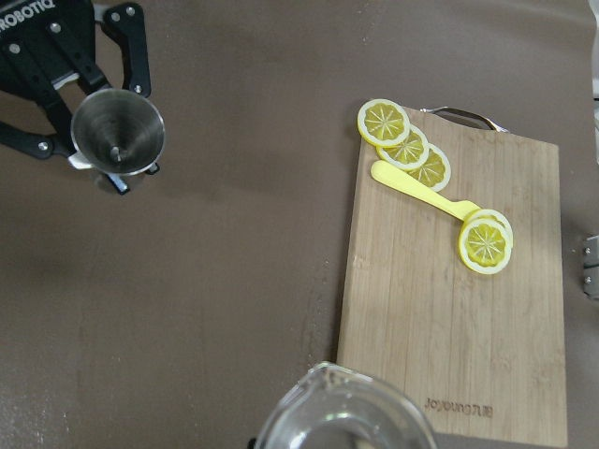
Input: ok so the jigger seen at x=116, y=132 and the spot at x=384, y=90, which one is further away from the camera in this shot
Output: The spot at x=384, y=90 is the farther one.
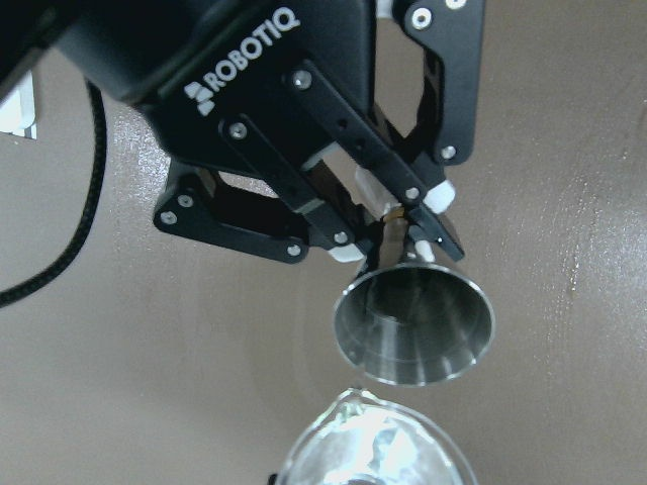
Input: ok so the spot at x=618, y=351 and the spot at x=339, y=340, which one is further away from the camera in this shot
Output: The spot at x=618, y=351 is the farther one.
